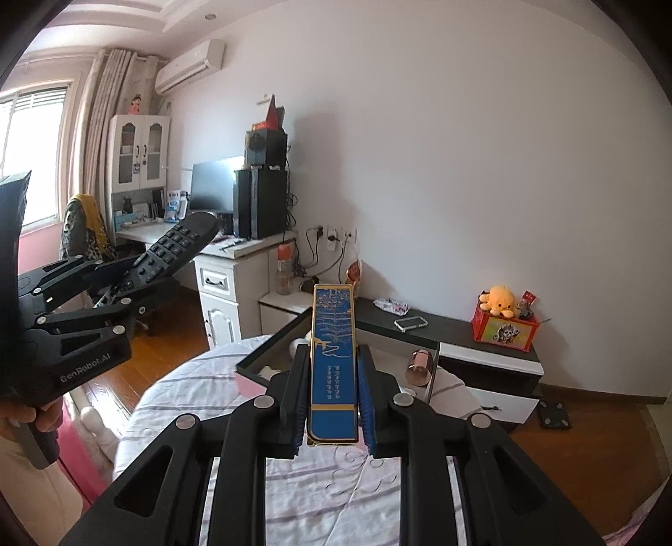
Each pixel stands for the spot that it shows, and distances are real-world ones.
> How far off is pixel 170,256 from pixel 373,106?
Approximately 1.388m.
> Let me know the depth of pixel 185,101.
Approximately 1.562m.
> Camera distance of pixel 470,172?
Approximately 1.052m.
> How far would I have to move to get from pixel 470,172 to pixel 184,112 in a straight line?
Approximately 2.249m.
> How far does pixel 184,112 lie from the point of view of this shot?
Approximately 1.601m.
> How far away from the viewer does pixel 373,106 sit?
Approximately 1.119m.
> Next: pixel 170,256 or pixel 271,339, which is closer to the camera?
Pixel 170,256.
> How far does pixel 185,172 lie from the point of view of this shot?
Approximately 1.772m.
